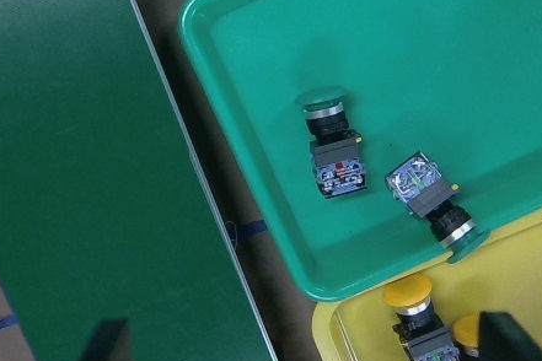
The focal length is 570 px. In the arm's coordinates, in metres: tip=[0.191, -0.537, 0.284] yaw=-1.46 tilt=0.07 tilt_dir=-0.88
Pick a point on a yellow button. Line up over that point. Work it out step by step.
Yellow button: at (407, 291)
Going straight down, the gripper lands at: (254, 176)
Offset right in the image ≈ 0.116 m
Offset up in the image ≈ -0.093 m
Image right, in the arm's axes = (cos(yaw), sin(yaw)) = (cos(-1.46), sin(-1.46)) = (0.111, -0.994)
Image up, in the arm's axes = (-sin(yaw), cos(yaw)) = (0.994, 0.111)
Move = offset right × image right + offset up × image up = 0.116 × (0.111, -0.994) + (-0.093) × (0.994, 0.111) = (-0.080, -0.126) m
Goal = tip + move = (0.191, -0.537) + (-0.080, -0.126) = (0.111, -0.663) m
Length of the move = √((-0.080)² + (-0.126)²) = 0.149 m
Lined up already (within 0.02 m)? 0.149 ≥ 0.02, so no
